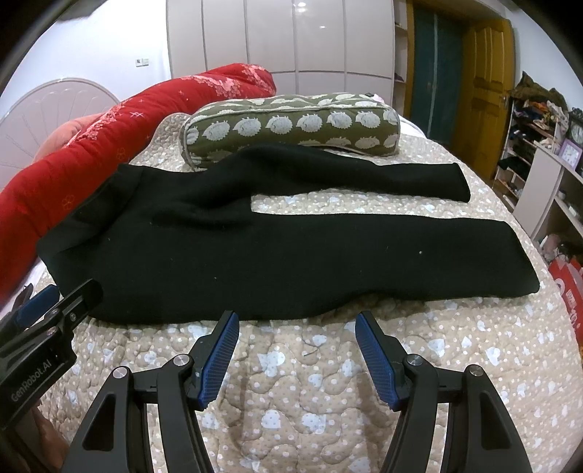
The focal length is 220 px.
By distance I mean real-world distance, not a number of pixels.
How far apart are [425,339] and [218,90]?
883mm

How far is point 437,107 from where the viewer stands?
201.5 cm

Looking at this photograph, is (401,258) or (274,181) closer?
(401,258)

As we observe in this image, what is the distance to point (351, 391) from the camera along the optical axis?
0.372 feet

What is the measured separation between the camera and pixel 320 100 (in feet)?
1.271

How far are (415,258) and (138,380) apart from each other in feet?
0.660

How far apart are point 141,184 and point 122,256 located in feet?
0.562

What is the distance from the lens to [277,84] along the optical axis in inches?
60.62

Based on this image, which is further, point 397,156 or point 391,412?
point 397,156

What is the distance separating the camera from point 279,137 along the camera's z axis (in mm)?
325

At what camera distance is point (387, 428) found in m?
0.093

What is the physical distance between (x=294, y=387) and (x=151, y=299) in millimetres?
130

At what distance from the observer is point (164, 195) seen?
0.869ft

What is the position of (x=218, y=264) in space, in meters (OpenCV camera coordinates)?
(-0.061, 0.005, 0.179)

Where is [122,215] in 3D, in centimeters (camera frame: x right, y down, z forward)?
(-24.5, -6.2, 25.0)

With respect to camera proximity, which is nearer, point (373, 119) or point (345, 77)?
point (373, 119)

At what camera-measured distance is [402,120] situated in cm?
74.4

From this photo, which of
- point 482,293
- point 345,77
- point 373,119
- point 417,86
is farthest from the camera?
point 417,86

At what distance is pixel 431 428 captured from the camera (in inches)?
1.59

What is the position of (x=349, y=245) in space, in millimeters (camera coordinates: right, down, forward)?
(47, -10, 183)

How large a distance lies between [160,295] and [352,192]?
23.9cm

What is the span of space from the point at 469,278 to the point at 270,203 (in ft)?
0.729

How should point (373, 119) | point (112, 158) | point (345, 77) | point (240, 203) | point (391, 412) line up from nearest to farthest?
point (391, 412)
point (240, 203)
point (373, 119)
point (112, 158)
point (345, 77)
